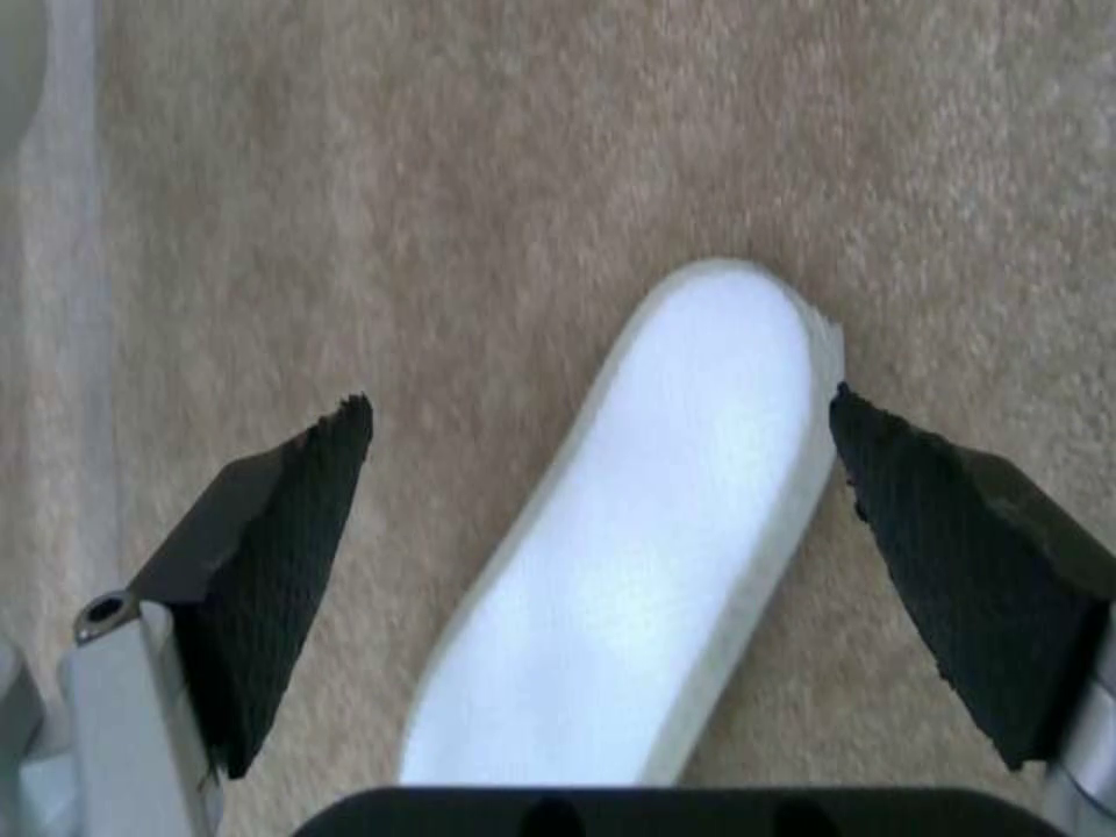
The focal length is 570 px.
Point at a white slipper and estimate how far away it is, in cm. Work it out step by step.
Location: (579, 670)
Endpoints: (530, 499), (758, 618)
Size in pixels = √((758 - 530)² + (618 - 499)²) = 257 px
Real size ≈ 9.8 cm
Depth = focal length × real size / size in pixels = 570 × 9.8 / 257 = 21.7 cm
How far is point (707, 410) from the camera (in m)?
0.21
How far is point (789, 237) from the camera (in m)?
0.21
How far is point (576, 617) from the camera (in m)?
0.23
